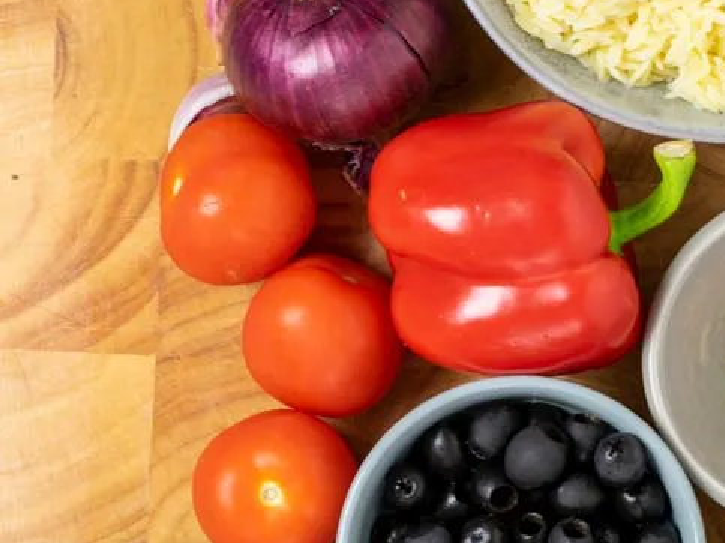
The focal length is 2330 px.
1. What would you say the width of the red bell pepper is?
8.6 cm
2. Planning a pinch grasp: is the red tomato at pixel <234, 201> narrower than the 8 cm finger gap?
yep
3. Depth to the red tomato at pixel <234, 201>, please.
74.0 cm
